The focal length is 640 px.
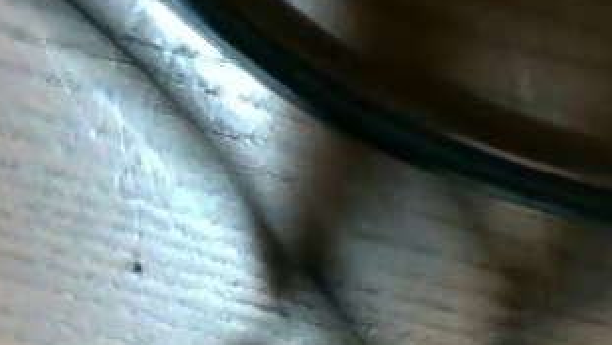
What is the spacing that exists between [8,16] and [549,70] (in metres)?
0.061

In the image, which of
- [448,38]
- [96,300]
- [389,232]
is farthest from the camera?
[96,300]

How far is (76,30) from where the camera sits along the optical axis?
75 millimetres

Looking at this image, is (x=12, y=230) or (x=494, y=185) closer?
(x=494, y=185)

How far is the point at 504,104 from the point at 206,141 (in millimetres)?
37

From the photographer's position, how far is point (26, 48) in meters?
0.078

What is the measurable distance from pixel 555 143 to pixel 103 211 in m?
0.062

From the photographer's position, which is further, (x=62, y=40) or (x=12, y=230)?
(x=12, y=230)

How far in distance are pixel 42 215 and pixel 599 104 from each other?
0.078 meters

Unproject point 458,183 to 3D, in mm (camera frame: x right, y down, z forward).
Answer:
(19, 1, 79)

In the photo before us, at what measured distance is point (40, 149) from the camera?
8.8cm

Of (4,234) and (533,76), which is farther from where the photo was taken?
(4,234)

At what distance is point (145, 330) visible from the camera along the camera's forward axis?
11.2cm

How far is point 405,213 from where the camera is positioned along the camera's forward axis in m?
0.084

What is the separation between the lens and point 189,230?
0.307 ft

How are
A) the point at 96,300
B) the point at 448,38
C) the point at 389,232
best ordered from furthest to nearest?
1. the point at 96,300
2. the point at 389,232
3. the point at 448,38

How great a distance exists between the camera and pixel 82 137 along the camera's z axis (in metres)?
0.085

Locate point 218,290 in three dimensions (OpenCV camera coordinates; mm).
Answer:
(-13, 18, 101)

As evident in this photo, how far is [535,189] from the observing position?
0.249 feet

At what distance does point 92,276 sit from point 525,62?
0.243 ft

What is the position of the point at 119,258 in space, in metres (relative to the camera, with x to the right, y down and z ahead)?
(-0.028, 0.013, 0.101)

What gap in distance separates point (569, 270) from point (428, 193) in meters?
0.024

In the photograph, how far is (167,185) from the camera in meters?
0.088
